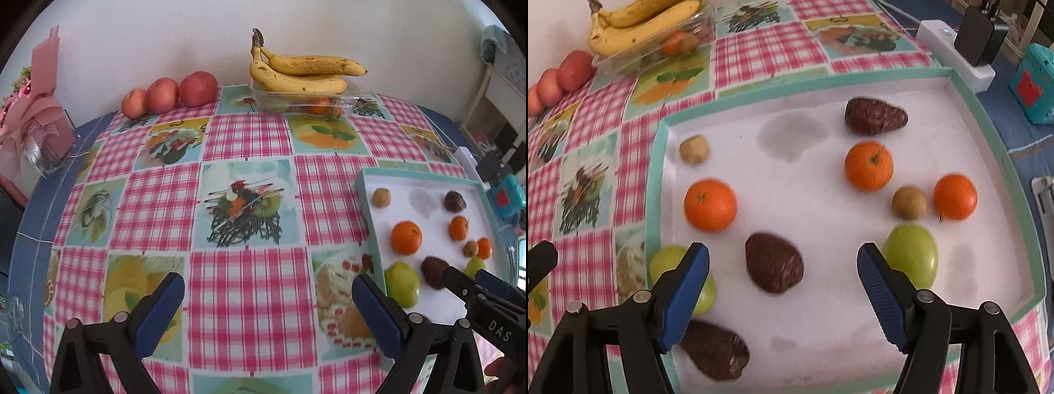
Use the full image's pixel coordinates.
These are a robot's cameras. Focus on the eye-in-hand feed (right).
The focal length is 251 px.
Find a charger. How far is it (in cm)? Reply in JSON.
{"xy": [974, 41], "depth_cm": 17.9}
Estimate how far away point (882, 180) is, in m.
0.163
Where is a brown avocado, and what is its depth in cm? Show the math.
Pixel: (774, 263)
Endpoints: (774, 234), (774, 294)
Size in the image = 294 - 234 = 60 px
Real size ≈ 3.8 cm
Distance from the camera = focal length · real size / size in the image = 251 · 3.8 / 60 = 15.9 cm
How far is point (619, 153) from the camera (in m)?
0.240
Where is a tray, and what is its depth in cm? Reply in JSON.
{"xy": [656, 187], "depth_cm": 18.8}
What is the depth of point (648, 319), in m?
0.063
